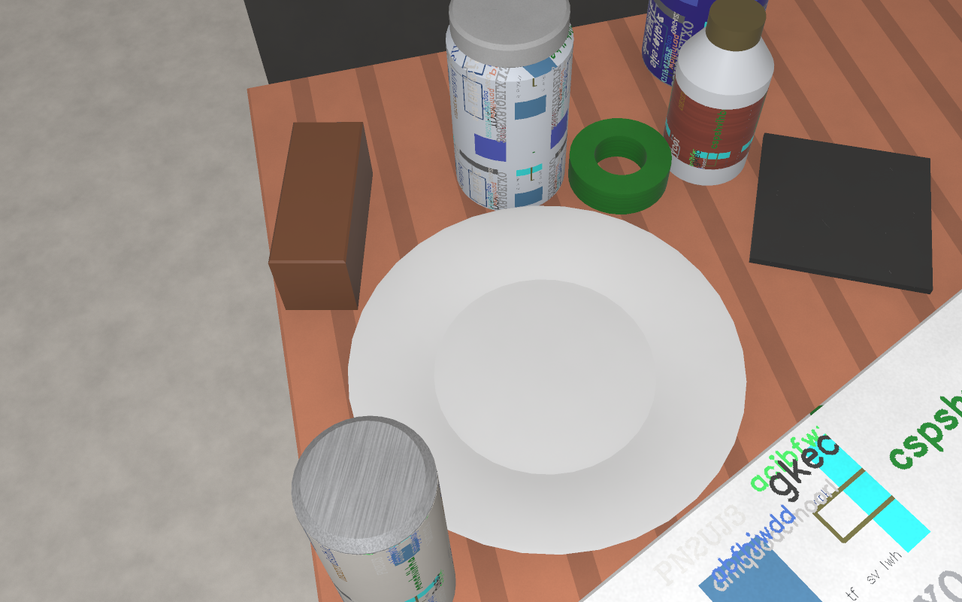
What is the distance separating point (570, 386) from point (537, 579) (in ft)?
0.34

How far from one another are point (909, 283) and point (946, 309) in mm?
305

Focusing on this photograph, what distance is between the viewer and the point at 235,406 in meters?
1.41

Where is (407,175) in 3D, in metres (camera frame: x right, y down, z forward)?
(-0.046, -0.079, 0.586)

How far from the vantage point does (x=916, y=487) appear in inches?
8.58

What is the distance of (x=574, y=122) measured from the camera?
0.61 m

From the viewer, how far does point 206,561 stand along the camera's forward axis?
1278 millimetres

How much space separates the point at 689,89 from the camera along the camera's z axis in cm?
52.2

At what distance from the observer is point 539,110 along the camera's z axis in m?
0.49

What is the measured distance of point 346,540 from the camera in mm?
320

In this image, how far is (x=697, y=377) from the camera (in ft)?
1.60

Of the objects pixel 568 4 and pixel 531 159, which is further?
pixel 531 159

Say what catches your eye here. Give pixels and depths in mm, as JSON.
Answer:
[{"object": "jar", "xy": [509, 98], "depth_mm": 482}, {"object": "tile", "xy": [844, 213], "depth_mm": 554}]

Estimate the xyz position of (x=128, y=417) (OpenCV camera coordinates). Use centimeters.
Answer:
(-53.4, 17.6, 140.4)

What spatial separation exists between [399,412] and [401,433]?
0.14 metres

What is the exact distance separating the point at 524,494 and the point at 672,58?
0.31m

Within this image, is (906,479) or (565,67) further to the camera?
(565,67)

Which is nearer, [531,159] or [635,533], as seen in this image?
[635,533]
